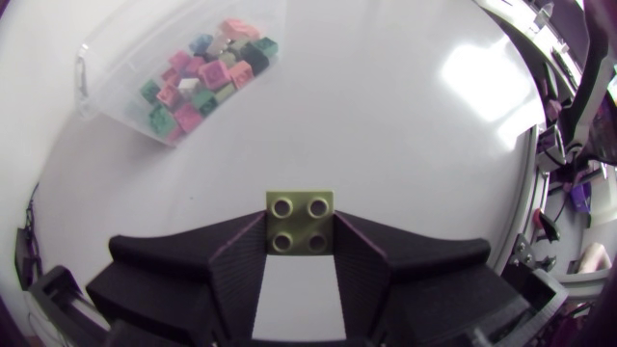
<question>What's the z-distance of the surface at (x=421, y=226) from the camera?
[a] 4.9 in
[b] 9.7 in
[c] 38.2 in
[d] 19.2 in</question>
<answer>b</answer>
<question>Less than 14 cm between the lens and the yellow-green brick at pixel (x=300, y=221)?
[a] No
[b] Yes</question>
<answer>b</answer>
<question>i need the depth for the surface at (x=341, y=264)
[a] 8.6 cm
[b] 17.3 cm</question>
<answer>a</answer>
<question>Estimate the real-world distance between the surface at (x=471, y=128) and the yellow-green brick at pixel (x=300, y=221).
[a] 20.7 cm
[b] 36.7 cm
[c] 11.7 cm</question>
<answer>b</answer>
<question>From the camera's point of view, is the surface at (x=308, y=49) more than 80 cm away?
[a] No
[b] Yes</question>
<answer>a</answer>
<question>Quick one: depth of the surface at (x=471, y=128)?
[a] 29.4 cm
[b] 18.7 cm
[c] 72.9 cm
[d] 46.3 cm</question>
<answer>a</answer>
